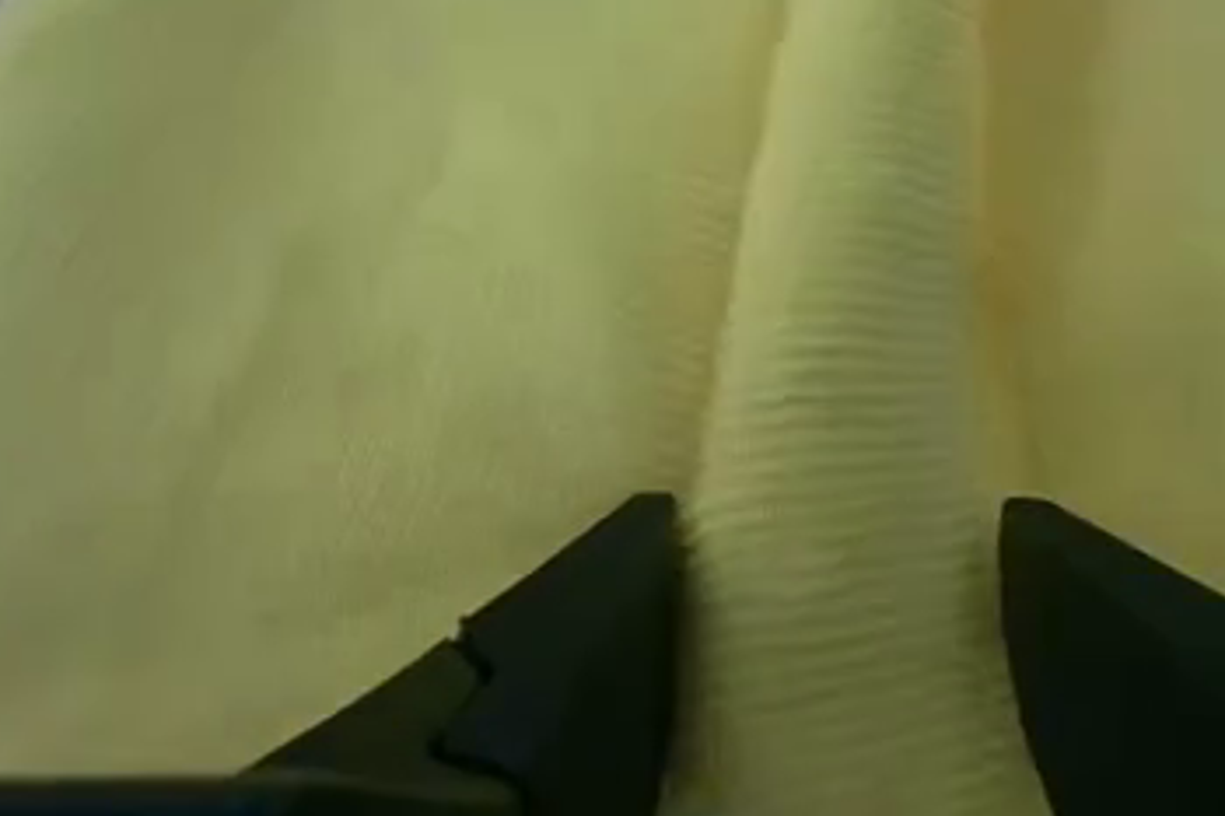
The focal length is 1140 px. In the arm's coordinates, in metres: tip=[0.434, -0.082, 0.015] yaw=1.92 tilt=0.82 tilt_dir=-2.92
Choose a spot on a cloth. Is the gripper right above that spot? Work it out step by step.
Cloth: at (834, 586)
Going straight down, the gripper lands at: (842, 546)
Gap right in the image ≈ 0.000 m
Gap up in the image ≈ -0.004 m
Image right, in the arm's axes = (cos(yaw), sin(yaw)) = (cos(1.92), sin(1.92)) = (-0.342, 0.940)
Image up, in the arm's axes = (-sin(yaw), cos(yaw)) = (-0.940, -0.342)
Move = gap right × image right + gap up × image up = 0.000 × (-0.342, 0.940) + (-0.004) × (-0.940, -0.342) = (0.004, 0.001) m
New position = tip + move = (0.434, -0.082) + (0.004, 0.001) = (0.438, -0.081) m
Length of the move = √(0.004² + 0.001²) = 0.004 m
Lined up (within 0.02 m)? 0.004 < 0.02, so yes
